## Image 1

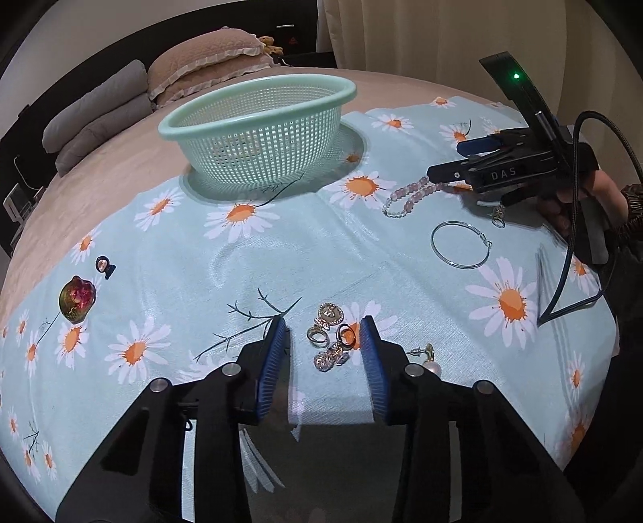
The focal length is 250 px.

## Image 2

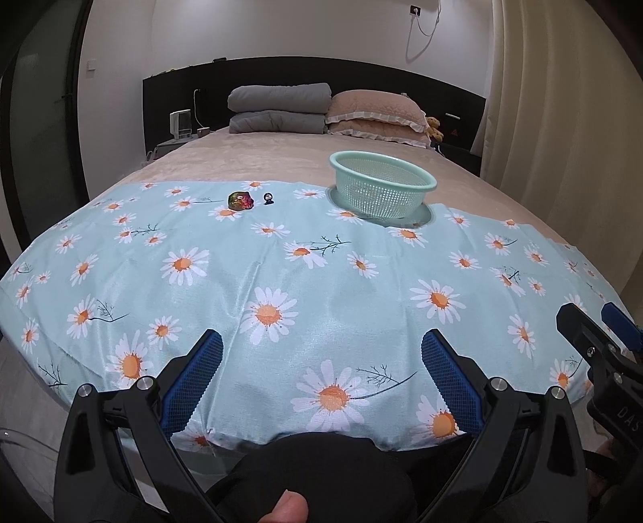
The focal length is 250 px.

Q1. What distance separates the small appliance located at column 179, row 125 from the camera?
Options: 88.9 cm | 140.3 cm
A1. 140.3 cm

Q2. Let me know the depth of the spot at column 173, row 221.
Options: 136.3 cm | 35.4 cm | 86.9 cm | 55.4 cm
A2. 35.4 cm

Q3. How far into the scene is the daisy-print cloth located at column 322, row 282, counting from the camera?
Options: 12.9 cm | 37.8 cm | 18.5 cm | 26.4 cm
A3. 26.4 cm

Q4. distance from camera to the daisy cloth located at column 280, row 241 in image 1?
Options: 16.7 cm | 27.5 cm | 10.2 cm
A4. 16.7 cm

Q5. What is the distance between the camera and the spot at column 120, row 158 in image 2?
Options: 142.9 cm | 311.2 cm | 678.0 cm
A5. 142.9 cm

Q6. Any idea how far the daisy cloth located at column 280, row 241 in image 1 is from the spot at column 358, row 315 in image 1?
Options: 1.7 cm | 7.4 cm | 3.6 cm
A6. 7.4 cm

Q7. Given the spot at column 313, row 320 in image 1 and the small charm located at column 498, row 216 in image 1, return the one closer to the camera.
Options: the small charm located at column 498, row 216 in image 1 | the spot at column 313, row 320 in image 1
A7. the spot at column 313, row 320 in image 1

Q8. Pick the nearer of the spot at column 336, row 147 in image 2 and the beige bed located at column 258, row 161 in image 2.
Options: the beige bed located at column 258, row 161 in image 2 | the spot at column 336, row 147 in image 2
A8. the beige bed located at column 258, row 161 in image 2

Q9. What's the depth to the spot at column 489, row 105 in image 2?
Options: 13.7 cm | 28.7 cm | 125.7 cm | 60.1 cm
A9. 125.7 cm

